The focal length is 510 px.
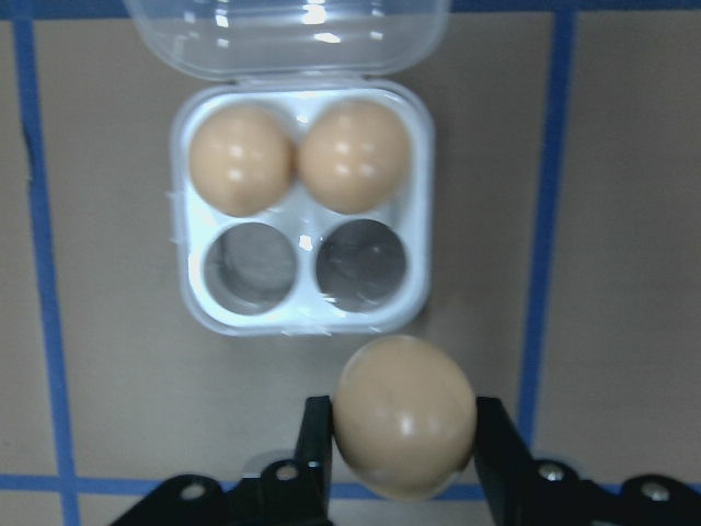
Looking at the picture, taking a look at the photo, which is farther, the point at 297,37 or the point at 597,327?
the point at 597,327

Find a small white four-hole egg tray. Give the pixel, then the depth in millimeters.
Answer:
[306,215], 208 millimeters

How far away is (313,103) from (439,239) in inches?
3.48

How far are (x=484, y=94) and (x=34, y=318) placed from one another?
244mm

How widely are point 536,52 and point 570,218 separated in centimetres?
7.6

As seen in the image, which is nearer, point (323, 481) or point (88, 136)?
point (323, 481)

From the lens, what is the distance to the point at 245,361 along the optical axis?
0.255m

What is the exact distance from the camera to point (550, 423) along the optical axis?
25.6 cm

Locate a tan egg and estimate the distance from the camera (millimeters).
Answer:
[406, 414], 129 millimeters

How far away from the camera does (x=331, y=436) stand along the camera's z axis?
5.46 inches

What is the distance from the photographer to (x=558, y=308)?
0.803 feet

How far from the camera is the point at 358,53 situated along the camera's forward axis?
0.222 meters

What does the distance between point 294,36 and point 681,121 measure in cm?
17.7

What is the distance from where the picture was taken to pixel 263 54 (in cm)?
22.2

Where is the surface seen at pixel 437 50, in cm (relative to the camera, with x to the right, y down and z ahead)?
(3.6, -9.4, 22.4)

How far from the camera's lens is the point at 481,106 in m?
0.228

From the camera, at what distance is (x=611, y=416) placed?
255 mm

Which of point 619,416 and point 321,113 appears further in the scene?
point 619,416

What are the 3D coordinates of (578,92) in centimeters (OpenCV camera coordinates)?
(10.0, -7.6, 22.6)
